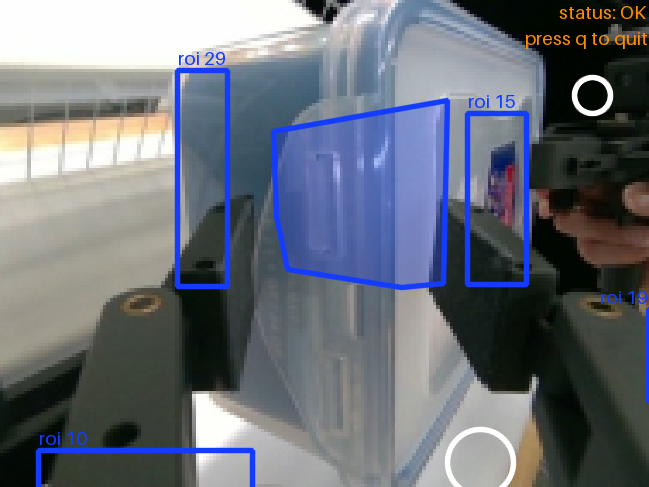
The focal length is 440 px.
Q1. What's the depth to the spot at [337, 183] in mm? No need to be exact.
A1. 103 millimetres.

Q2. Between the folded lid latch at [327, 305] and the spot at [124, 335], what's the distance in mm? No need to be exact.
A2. 58 millimetres.

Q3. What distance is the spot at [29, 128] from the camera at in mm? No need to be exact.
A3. 376 millimetres.

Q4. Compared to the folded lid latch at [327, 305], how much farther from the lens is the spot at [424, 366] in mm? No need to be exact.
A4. 41 millimetres.

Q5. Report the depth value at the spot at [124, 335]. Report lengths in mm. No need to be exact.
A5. 66 millimetres.

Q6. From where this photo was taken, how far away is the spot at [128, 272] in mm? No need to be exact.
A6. 346 millimetres.

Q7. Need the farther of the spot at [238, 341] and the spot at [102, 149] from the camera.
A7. The spot at [102, 149].

